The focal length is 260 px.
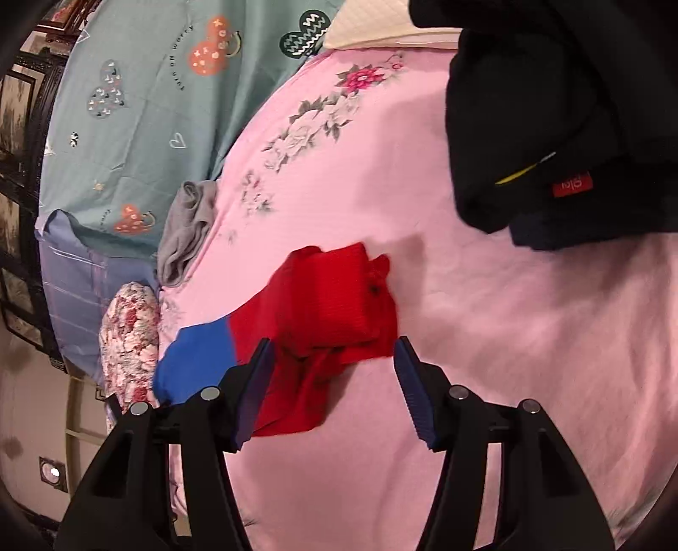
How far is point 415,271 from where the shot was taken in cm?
16.2

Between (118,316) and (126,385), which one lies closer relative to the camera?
(126,385)

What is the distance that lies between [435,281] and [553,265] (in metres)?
0.07

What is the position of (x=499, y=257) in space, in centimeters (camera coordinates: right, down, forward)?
(9.1, -1.1, 12.3)

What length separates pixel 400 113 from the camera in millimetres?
235

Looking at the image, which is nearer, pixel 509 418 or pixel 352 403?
pixel 509 418

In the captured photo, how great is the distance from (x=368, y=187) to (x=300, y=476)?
253 millimetres

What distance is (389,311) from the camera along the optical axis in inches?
6.03

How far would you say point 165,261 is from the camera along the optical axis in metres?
0.52

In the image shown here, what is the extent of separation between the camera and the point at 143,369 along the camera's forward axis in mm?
614

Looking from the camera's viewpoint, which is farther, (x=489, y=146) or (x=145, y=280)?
(x=145, y=280)

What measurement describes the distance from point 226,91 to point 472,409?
0.70 metres

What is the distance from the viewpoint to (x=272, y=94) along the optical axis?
1.699 feet

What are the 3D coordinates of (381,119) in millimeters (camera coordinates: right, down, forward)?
(52, -178, 253)

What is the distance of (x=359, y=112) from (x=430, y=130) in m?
0.13

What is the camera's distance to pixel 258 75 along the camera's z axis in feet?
1.52

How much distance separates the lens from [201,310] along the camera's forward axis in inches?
17.80
